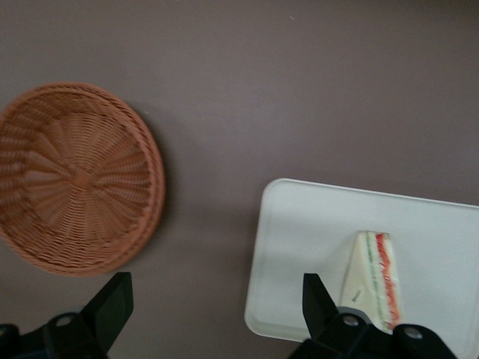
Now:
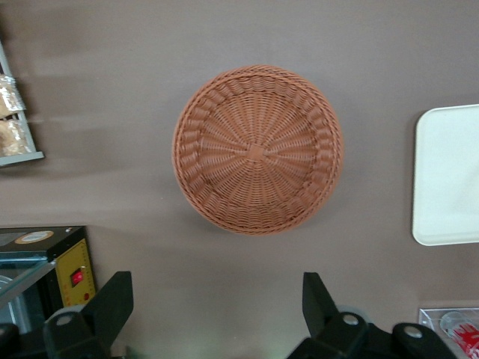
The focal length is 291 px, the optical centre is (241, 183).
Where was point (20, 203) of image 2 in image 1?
out of view
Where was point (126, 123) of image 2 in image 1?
out of view
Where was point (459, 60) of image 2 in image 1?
[318, 134]
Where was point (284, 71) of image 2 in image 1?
[112, 97]
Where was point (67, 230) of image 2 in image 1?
out of view
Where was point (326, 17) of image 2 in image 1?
[186, 55]
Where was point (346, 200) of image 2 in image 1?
[178, 258]
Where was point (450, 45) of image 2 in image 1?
[311, 115]
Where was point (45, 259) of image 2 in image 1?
out of view
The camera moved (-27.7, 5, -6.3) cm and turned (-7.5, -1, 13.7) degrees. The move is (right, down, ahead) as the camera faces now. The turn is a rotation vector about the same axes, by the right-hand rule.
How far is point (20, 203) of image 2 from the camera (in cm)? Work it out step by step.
In image 1: out of view, so can't triangulate
Depth by eye ≈ 59.9 cm
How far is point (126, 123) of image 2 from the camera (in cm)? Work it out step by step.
In image 1: out of view, so can't triangulate
Depth by eye ≈ 55.1 cm
